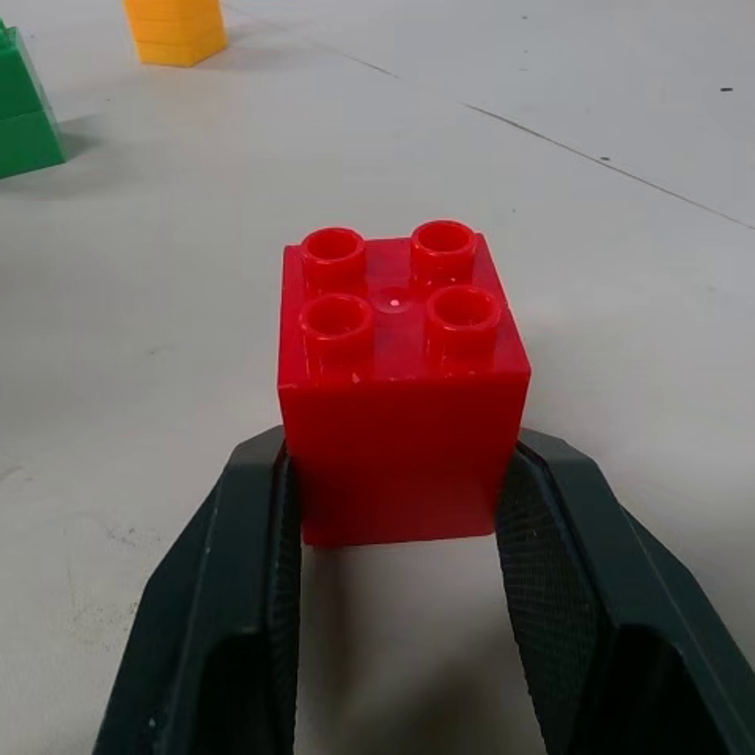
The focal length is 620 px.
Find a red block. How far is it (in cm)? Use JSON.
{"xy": [403, 378], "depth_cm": 7.4}
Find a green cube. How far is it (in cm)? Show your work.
Location: (16, 145)
Endpoints: (1, 120), (15, 173)
Size in pixels = sqrt((15 - 1)**2 + (173 - 120)**2) = 55 px
Physical size ~ 1.8 cm
Distance = focal length * physical size / size in pixels = 620 * 1.8 / 55 = 20.3 cm
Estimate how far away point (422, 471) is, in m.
0.08
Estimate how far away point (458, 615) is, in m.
0.09
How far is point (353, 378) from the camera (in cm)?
7.5
